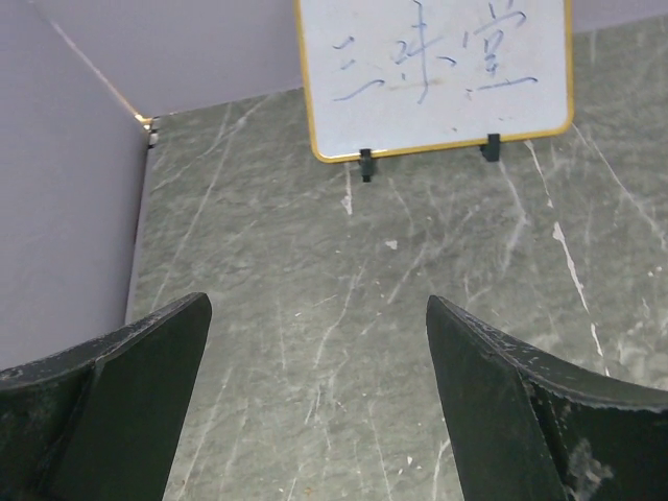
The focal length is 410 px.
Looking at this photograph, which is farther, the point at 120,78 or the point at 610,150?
the point at 120,78

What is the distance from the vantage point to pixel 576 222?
0.438m

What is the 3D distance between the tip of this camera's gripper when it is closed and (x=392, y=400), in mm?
288

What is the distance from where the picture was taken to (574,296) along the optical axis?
0.408m

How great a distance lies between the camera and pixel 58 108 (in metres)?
0.477

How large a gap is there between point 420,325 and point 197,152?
390 millimetres

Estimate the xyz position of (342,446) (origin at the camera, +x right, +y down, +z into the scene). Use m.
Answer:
(0.009, 0.187, 0.394)

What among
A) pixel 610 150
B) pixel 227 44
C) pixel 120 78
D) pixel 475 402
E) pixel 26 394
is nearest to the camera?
pixel 26 394

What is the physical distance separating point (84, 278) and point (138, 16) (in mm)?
325

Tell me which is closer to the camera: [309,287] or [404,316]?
[404,316]

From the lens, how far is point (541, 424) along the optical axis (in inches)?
2.62

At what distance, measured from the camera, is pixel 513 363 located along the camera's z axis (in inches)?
3.25

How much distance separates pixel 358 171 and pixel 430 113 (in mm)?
110

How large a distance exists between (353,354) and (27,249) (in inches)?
13.63

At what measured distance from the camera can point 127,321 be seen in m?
0.504

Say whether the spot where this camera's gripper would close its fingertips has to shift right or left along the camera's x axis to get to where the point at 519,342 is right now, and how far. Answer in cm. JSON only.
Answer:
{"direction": "right", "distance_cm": 4.3}

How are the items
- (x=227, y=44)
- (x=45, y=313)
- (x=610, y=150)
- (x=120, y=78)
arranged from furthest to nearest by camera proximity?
(x=120, y=78)
(x=227, y=44)
(x=610, y=150)
(x=45, y=313)

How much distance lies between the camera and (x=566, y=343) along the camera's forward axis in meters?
0.393

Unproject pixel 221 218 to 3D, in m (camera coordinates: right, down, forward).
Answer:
(-0.143, -0.045, 0.527)

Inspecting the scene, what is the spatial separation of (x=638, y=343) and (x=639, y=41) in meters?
0.394

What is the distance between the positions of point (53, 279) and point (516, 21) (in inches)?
22.65

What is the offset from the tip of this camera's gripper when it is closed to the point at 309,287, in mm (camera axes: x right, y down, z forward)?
(-28, 20, 317)

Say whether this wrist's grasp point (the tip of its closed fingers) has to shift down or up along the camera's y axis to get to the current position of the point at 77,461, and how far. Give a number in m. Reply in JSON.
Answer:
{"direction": "down", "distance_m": 0.020}

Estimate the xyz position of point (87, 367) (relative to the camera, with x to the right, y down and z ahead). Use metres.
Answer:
(-0.049, 0.023, 0.080)

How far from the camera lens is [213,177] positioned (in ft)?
1.827

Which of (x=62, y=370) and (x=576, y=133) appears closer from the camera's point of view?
(x=62, y=370)

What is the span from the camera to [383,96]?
476mm
